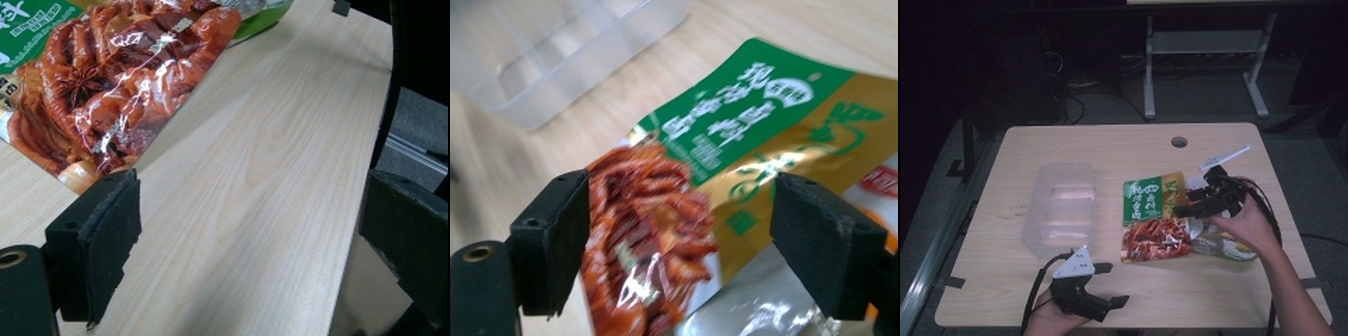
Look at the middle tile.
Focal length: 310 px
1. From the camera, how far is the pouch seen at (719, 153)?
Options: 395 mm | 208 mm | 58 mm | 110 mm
208 mm
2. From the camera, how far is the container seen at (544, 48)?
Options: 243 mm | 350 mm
350 mm
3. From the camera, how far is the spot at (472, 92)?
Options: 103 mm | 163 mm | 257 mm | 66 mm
257 mm
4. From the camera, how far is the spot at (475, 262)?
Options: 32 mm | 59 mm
59 mm
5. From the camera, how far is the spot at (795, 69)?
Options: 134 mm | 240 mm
240 mm
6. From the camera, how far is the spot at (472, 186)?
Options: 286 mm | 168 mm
286 mm
